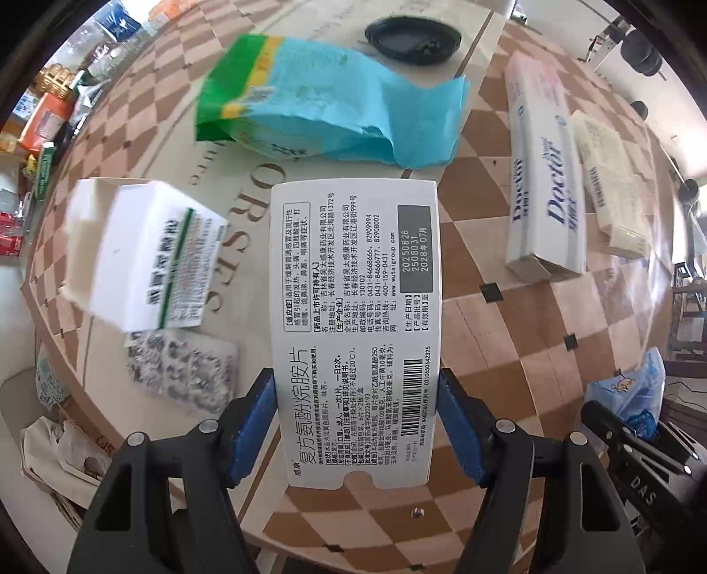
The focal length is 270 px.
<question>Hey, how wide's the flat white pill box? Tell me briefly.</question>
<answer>About 7.8 cm, judging by the image.</answer>
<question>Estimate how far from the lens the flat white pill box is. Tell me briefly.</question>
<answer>Roughly 12.0 cm from the viewpoint.</answer>
